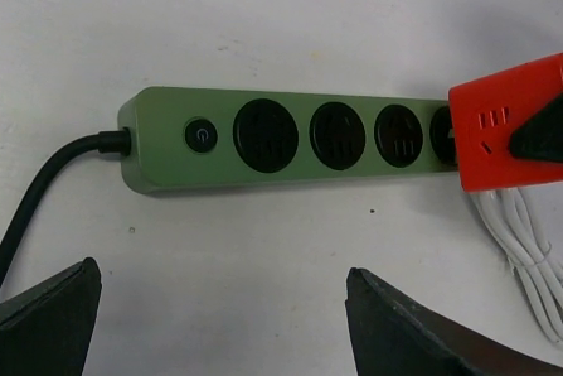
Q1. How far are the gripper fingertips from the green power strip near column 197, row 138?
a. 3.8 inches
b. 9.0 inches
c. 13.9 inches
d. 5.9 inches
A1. a

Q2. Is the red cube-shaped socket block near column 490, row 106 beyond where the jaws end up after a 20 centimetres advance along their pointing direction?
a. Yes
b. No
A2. b

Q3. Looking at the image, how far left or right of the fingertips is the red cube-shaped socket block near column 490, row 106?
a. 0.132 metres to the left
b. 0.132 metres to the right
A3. b

